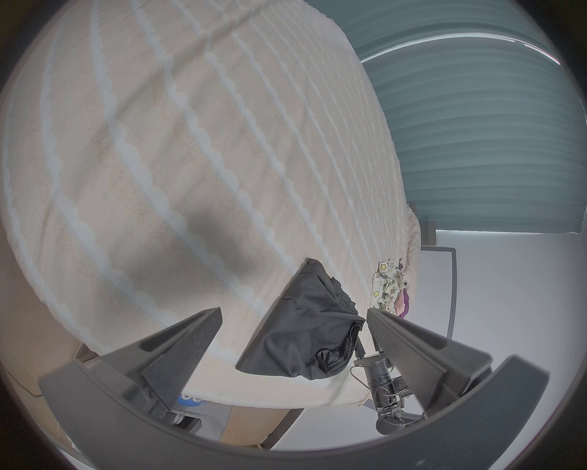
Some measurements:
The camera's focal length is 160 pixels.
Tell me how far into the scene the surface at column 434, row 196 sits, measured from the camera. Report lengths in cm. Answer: 124.2 cm
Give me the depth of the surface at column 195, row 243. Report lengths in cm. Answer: 14.3 cm
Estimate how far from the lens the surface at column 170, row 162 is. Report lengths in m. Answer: 0.120 m
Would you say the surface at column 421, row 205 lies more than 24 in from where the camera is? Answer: Yes
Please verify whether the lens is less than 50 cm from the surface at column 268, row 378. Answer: Yes
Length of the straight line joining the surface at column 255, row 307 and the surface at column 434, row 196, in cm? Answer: 187.0 cm
